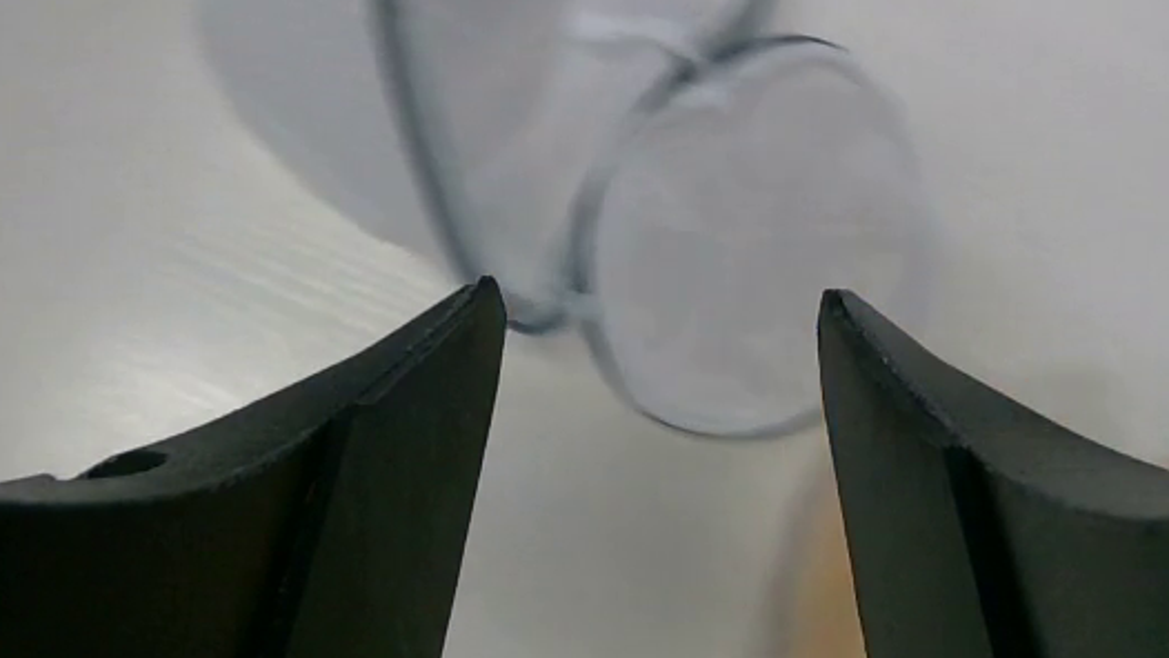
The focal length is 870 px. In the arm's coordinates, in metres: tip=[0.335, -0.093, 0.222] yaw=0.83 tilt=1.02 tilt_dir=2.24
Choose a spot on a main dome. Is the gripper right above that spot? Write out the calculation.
Main dome: pixel (505, 18)
Spot straight below the gripper: (549, 301)
Gap right in the image: about -0.022 m
Gap up in the image: about 0.117 m
Image right, in the arm's axes = (cos(yaw), sin(yaw)) = (cos(0.83), sin(0.83)) = (0.675, 0.738)
Image up, in the arm's axes = (-sin(yaw), cos(yaw)) = (-0.738, 0.675)
Move = gap right * image right + gap up * image up = -0.022 * (0.675, 0.738) + 0.117 * (-0.738, 0.675) = (-0.101, 0.063) m
New position = tip + move = (0.335, -0.093) + (-0.101, 0.063) = (0.234, -0.030) m
Distance to move = sqrt((-0.101)^2 + 0.063^2) = 0.119 m
Lined up (within 0.02 m)? 0.119 >= 0.02, so no
